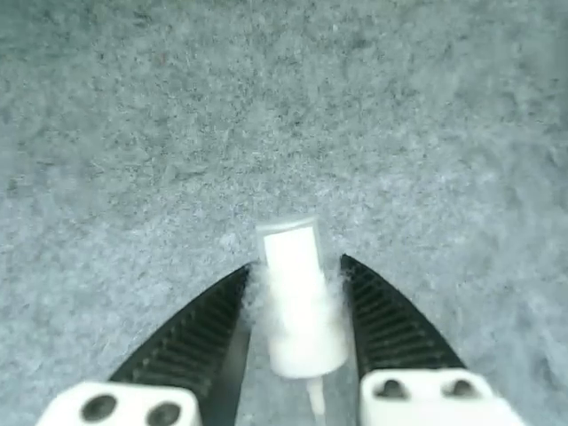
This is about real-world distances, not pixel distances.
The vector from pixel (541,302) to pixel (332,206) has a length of 10 centimetres.
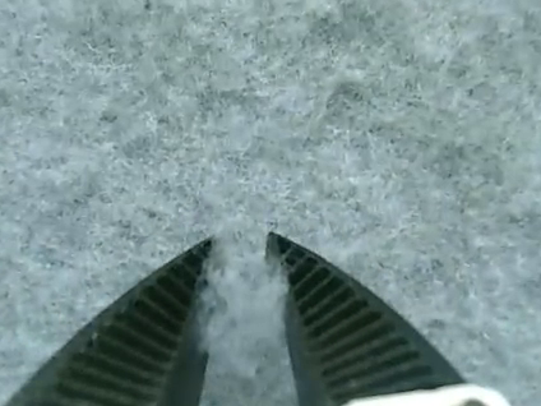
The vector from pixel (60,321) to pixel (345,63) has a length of 9 centimetres.
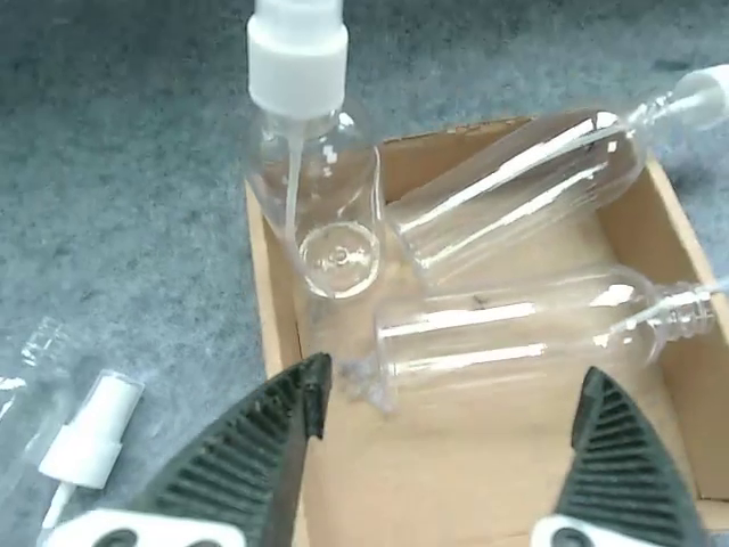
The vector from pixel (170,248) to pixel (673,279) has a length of 21 centimetres.
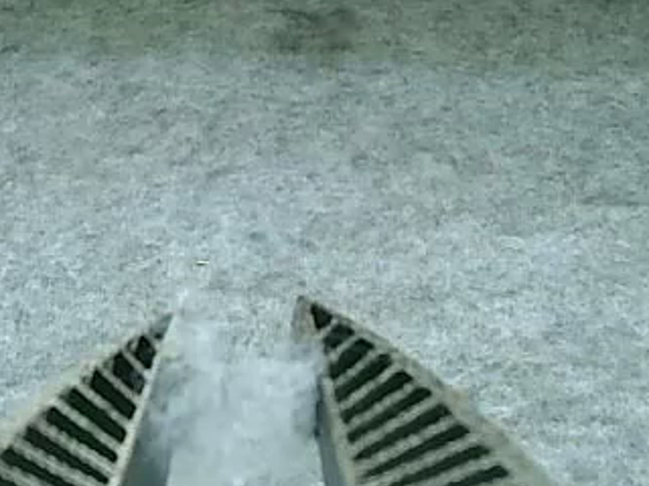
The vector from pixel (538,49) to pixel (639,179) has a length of 7 centimetres.
